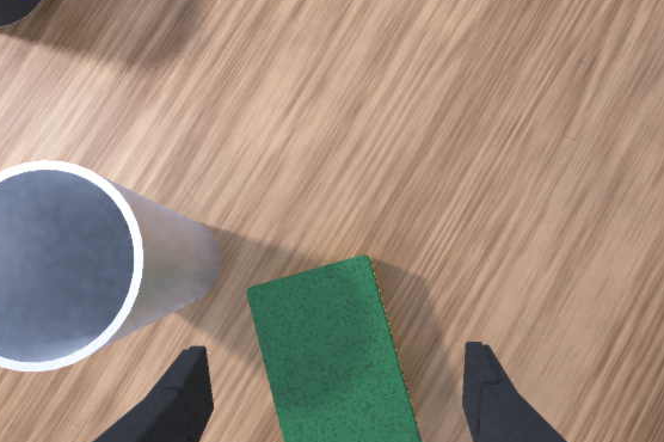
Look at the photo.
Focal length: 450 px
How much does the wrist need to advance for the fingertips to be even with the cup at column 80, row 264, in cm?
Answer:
about 7.8 centimeters
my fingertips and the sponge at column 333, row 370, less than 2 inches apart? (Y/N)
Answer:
N
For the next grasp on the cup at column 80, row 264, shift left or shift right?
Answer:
left
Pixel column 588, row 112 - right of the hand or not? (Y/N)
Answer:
Y
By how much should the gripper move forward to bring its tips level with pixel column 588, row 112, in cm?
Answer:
about 14.9 centimeters
